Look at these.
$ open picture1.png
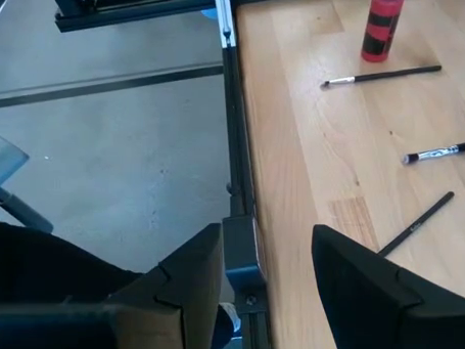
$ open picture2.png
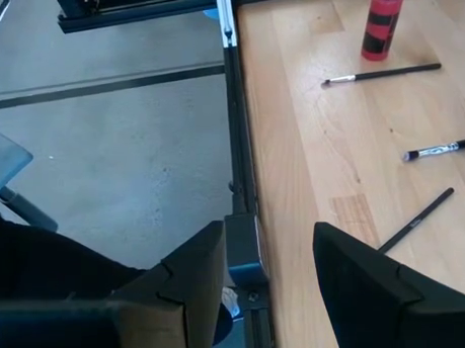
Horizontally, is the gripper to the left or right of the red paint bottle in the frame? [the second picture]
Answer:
left
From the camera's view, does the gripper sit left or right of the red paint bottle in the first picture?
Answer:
left
